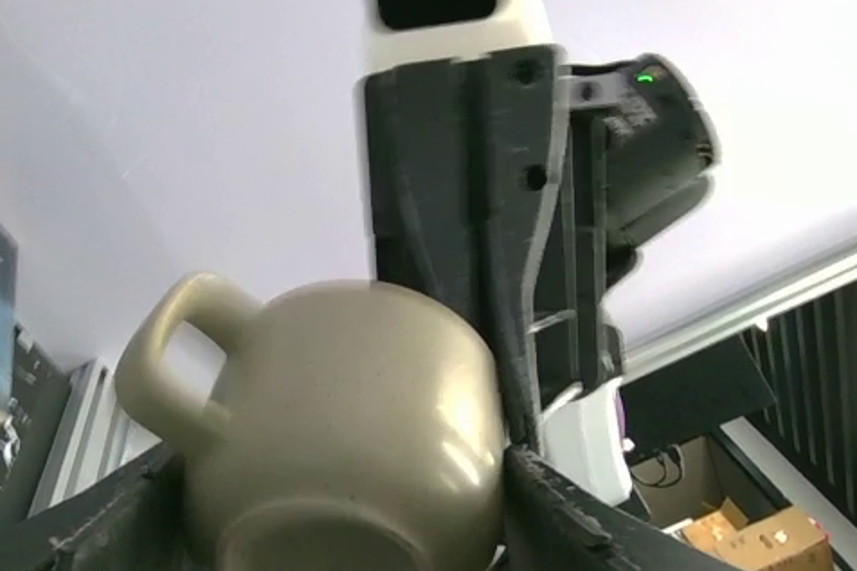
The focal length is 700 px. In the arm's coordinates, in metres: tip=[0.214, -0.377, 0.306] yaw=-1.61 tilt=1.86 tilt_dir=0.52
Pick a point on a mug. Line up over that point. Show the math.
Mug: at (342, 449)
Going straight down, the gripper lands: left of the image
Offset right in the image ≈ -0.014 m, ignoring height (the point only appears right of the landing spot because of the viewpoint)
Offset up in the image ≈ -0.034 m
Image right, in the arm's axes = (cos(yaw), sin(yaw)) = (cos(-1.61), sin(-1.61)) = (-0.039, -0.999)
Image up, in the arm's axes = (-sin(yaw), cos(yaw)) = (0.999, -0.039)
Move = offset right × image right + offset up × image up = -0.014 × (-0.039, -0.999) + (-0.034) × (0.999, -0.039) = (-0.033, 0.015) m
Target = tip + move = (0.214, -0.377) + (-0.033, 0.015) = (0.181, -0.362) m
Length of the move = √((-0.033)² + 0.015²) = 0.036 m
Already lined up (within 0.02 m)? 0.036 ≥ 0.02, so no
